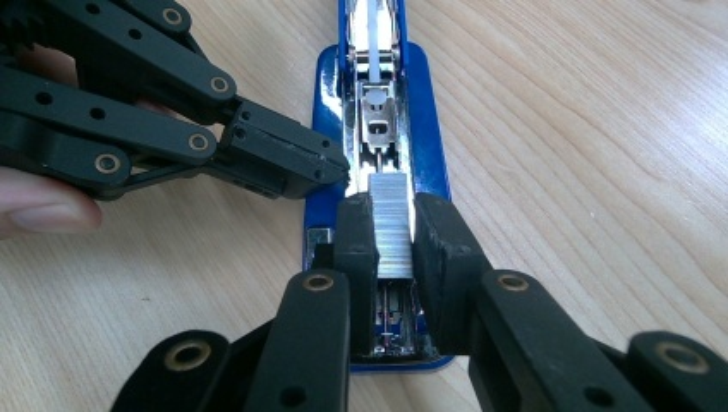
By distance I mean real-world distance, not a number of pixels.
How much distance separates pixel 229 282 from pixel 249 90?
86mm

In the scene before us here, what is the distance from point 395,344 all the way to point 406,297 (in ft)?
0.04

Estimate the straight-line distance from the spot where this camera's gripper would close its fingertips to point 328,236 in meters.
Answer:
0.02

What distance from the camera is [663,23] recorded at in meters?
0.18

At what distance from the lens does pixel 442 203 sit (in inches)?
3.55

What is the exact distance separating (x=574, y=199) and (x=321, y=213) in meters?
0.10

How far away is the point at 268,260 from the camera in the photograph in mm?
146

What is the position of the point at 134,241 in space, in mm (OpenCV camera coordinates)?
(-92, 14, 149)

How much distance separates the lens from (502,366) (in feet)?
0.20

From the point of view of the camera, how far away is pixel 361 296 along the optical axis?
73mm

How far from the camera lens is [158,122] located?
0.315ft

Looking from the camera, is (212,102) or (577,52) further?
(577,52)

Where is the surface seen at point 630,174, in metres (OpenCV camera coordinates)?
(0.112, -0.013, 0.155)

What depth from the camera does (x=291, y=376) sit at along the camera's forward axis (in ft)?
0.16

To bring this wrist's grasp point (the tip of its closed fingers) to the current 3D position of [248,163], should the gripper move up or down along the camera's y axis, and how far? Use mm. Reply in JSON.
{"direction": "up", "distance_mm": 19}

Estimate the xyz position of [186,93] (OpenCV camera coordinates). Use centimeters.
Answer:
(-5.2, -3.3, 10.9)

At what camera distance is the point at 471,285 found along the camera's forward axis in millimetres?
71

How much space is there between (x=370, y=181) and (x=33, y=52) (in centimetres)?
10.2

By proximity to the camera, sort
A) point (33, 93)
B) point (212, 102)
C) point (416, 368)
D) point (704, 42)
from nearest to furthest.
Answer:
point (33, 93)
point (212, 102)
point (416, 368)
point (704, 42)

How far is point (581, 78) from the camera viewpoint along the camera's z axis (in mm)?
170

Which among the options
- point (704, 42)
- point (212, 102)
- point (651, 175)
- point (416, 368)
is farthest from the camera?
point (704, 42)

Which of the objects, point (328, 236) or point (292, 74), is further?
point (292, 74)

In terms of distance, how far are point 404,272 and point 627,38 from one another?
0.17 metres

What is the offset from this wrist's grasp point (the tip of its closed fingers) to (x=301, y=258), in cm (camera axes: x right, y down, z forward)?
(-3.3, 1.4, 3.3)

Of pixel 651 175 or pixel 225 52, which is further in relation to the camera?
pixel 225 52

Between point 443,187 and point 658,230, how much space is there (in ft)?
0.29

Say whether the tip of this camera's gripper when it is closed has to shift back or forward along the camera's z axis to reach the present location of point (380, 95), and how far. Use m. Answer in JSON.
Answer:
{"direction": "forward", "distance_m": 0.018}
